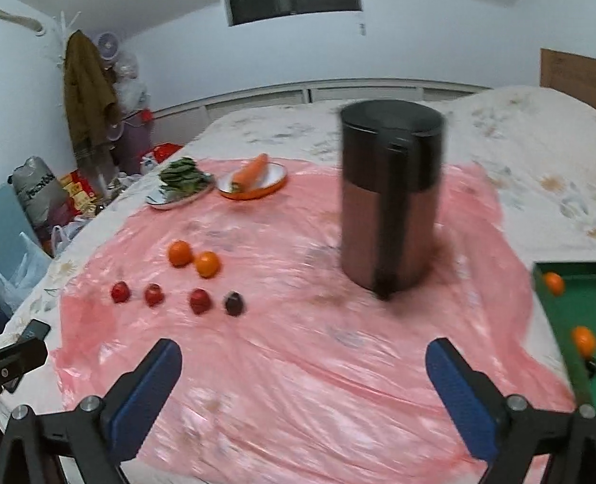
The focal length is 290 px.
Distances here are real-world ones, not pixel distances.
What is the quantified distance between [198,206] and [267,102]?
1675 mm

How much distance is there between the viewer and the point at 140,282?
17.65 inches

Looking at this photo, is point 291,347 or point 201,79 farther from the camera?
point 201,79

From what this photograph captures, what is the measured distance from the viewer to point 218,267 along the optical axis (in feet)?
1.480

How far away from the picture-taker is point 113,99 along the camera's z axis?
4.729 feet

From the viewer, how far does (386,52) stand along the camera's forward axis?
1657 mm

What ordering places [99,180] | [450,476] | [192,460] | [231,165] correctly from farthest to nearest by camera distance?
[99,180]
[231,165]
[192,460]
[450,476]

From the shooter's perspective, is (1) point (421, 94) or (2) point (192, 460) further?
(1) point (421, 94)

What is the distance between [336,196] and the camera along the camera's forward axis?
59.5cm

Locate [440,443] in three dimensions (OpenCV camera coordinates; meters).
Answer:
(0.124, 0.175, 0.189)

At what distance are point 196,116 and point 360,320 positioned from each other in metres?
2.264

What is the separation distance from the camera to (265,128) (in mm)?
1131

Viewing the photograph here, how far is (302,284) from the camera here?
40.3 cm

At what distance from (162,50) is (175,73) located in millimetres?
242

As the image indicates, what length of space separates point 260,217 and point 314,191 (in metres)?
0.141

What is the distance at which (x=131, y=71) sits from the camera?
1772 mm

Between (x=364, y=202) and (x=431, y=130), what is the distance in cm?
11.6

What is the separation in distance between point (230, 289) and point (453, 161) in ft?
2.194

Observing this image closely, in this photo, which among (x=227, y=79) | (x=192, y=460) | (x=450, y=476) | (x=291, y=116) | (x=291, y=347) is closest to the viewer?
(x=450, y=476)

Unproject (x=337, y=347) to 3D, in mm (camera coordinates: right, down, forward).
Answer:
(43, 115, 305)

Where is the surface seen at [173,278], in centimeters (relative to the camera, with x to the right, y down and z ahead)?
(-20.8, 5.9, 45.5)

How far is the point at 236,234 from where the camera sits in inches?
20.67
